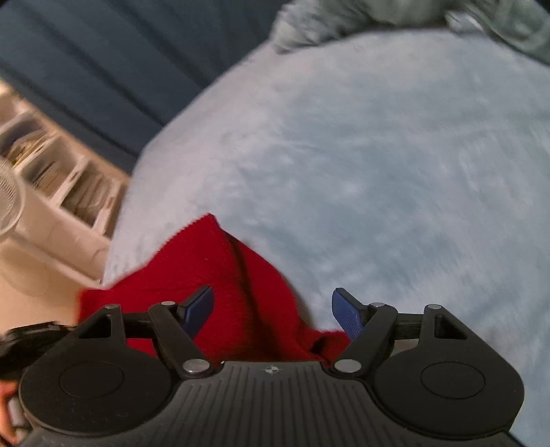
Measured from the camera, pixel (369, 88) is 33.8 cm away.
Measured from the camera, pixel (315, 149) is 33.3 cm away.
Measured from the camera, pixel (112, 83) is 87.7 cm away.
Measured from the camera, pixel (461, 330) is 6.6 cm away.
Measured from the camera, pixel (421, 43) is 32.1 cm away.
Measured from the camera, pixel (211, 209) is 41.4 cm away.
